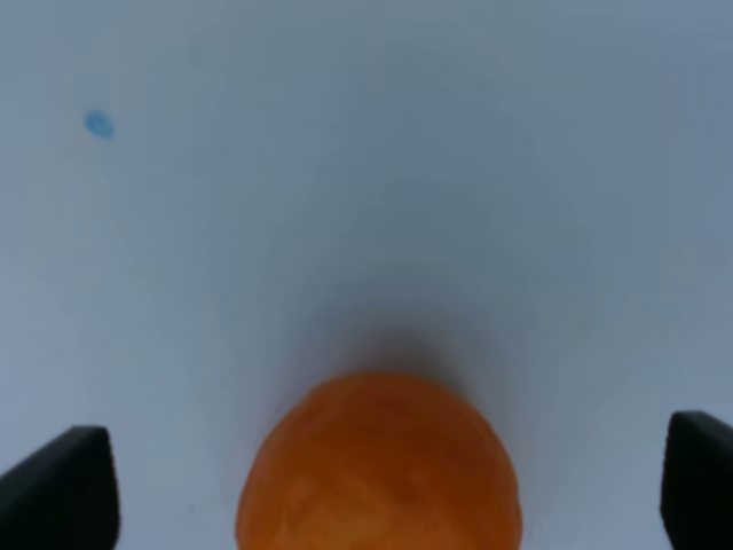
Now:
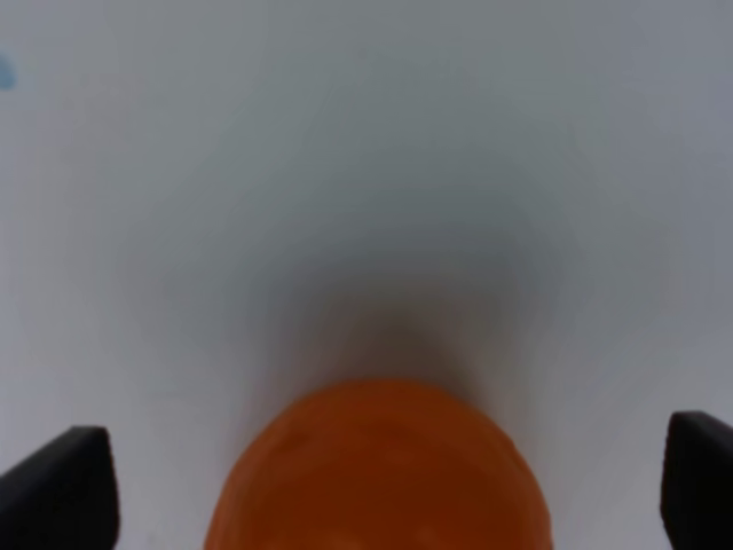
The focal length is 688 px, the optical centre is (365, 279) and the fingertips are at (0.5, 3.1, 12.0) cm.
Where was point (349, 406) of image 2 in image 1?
[358, 389]
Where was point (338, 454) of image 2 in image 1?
[348, 421]
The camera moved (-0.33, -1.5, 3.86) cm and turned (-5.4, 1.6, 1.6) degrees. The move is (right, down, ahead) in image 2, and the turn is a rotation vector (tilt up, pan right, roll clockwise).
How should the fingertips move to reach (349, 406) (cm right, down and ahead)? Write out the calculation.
In image 1: (358, 389)
Lens distortion: small
Without the rotation = (358, 389) rotated by (5.4, -1.6, -1.6) degrees = (341, 324)
Shift in y = 324 - 406 = -82 px
Pixels from centre = 324 - 279 = 45 px
Depth = (focal length · move down - pixels from centre · move ahead) / shift = (688 · (-1.5) - 45 · 3.86) / (-82) = (-1032 - 173.7) / (-82) = -1205.7 / (-82) = 14.7 cm
Right of the camera = (x - centre x) · depth / focal length = (349 - 365) · 14.7 / 688 = -0.3 cm
Down from the camera = (y - centre y) · depth / focal length = (406 - 279) · 14.7 / 688 = 2.7 cm
Offset = (right, down, depth) - fingertips = (-0.3, 2.7, 14.7) - (0.5, 3.1, 12.0) = (-0.8, -0.4, 2.7) cm
Would closing now pinch that exact spot? no
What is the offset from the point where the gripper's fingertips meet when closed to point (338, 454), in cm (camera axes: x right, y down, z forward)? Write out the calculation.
In image 1: (348, 421)
Lens distortion: small
Without the rotation = (348, 421) rotated by (5.4, -1.6, -1.6) degrees = (332, 355)
Shift in y = 355 - 454 = -99 px
Pixels from centre = 355 - 279 = 76 px
Depth = (focal length · move down - pixels from centre · move ahead) / shift = (688 · (-1.5) - 76 · 3.86) / (-99) = (-1032 - 293.36) / (-99) = -1325.36 / (-99) = 13.4 cm
Right of the camera = (x - centre x) · depth / focal length = (338 - 365) · 13.4 / 688 = -0.5 cm
Down from the camera = (y - centre y) · depth / focal length = (454 - 279) · 13.4 / 688 = 3.4 cm
Offset = (right, down, depth) - fingertips = (-0.5, 3.4, 13.4) - (0.5, 3.1, 12.0) = (-1.0, 0.3, 1.4) cm
Would closing now pinch that exact spot? maybe
